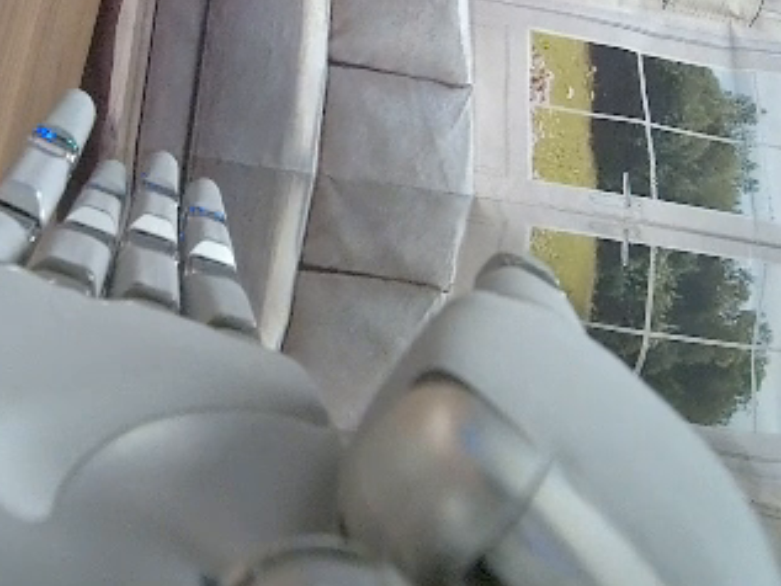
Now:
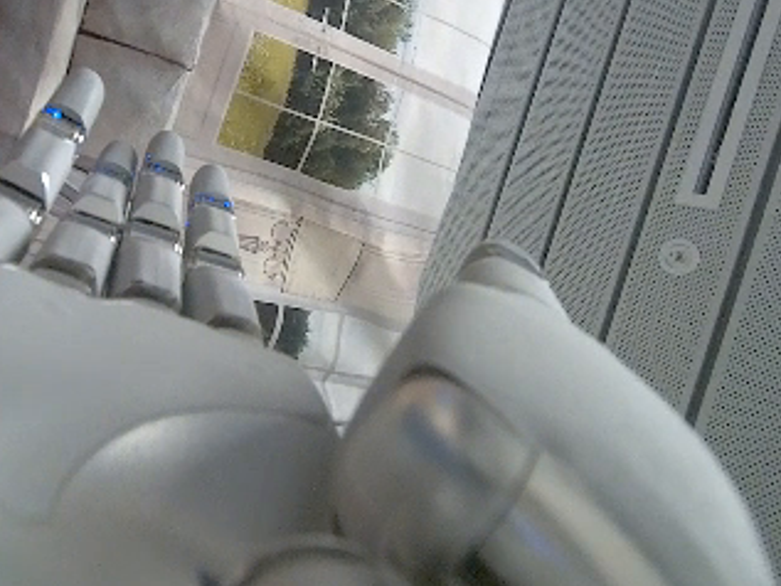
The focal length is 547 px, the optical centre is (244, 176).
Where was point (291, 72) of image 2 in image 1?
[594, 272]
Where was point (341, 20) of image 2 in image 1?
[649, 185]
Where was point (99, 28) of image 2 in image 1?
[324, 259]
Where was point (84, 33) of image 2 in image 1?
[306, 268]
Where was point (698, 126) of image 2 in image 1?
out of view
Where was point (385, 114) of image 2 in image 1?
[745, 302]
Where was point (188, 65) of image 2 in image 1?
[443, 285]
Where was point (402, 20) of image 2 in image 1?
[738, 162]
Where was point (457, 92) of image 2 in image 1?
out of view
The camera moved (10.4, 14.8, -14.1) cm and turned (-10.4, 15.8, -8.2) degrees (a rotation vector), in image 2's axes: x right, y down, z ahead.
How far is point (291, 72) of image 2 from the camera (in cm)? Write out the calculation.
Match in image 1: (594, 272)
Lens distortion: small, but non-square pixels can throw off triangulation
Estimated depth: about 74.2 cm
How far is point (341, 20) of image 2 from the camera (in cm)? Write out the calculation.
Match in image 1: (649, 185)
Lens distortion: small, but non-square pixels can throw off triangulation
Estimated depth: about 76.7 cm
